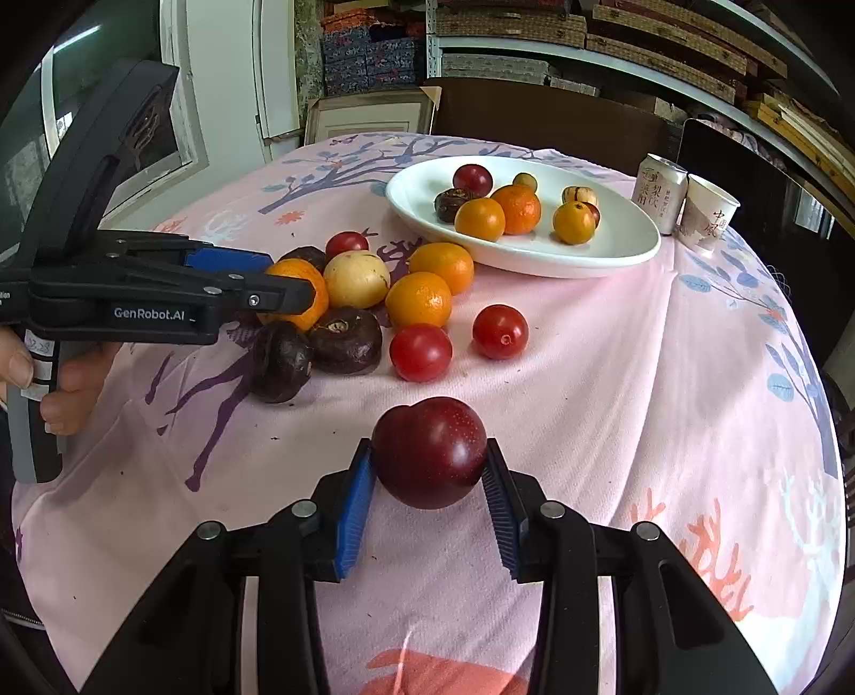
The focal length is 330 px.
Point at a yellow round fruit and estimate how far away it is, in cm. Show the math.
Location: (447, 259)
Endpoints: (416, 249), (473, 278)
Apparent span = √((473 − 416)² + (278 − 249)²) = 64 px
True span ≈ 3.9 cm
Distance = focal length × true span / apparent span = 330 × 3.9 / 64 = 20.1 cm
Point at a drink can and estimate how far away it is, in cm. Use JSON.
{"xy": [660, 182], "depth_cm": 25.5}
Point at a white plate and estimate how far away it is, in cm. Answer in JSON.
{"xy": [624, 240], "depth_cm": 25.0}
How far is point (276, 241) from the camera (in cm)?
27.1
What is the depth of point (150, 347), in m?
0.19
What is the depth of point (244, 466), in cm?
13.5
